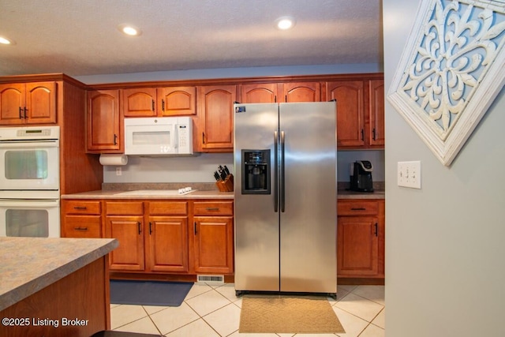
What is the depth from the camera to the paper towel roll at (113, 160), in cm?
271.7
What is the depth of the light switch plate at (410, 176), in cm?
96.0
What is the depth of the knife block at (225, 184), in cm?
256.6
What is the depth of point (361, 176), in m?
2.389
